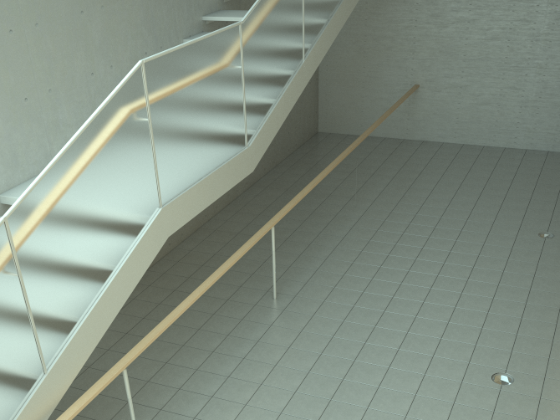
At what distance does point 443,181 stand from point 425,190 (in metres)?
0.45

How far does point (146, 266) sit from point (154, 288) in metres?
2.59

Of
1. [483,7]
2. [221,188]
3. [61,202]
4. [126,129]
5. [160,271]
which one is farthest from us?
[483,7]

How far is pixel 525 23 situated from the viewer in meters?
11.3

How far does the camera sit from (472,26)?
1161 cm

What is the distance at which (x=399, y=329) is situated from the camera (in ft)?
22.6

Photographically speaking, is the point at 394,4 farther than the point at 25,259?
Yes

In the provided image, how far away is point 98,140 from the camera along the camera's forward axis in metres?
4.70

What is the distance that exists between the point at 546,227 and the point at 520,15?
367 cm

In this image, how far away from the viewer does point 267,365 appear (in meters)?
6.35

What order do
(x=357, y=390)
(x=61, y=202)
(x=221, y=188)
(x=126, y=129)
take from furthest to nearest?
(x=221, y=188)
(x=357, y=390)
(x=126, y=129)
(x=61, y=202)

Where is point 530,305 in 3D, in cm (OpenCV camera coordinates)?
(253, 96, 724)

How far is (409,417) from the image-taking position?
18.3 feet

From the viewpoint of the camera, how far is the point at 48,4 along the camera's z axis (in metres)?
6.50

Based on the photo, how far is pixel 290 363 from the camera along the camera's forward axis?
637 centimetres

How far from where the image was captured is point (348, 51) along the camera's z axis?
12.5 m

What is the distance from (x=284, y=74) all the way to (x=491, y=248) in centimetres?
316

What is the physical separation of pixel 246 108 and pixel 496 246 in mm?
3644

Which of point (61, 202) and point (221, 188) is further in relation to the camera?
point (221, 188)

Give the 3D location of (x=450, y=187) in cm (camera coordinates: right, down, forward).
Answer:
(237, -27, 1039)

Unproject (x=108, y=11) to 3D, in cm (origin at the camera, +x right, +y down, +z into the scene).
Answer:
(-161, -179, 728)

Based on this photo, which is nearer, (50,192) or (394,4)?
(50,192)

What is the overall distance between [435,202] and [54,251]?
21.4ft
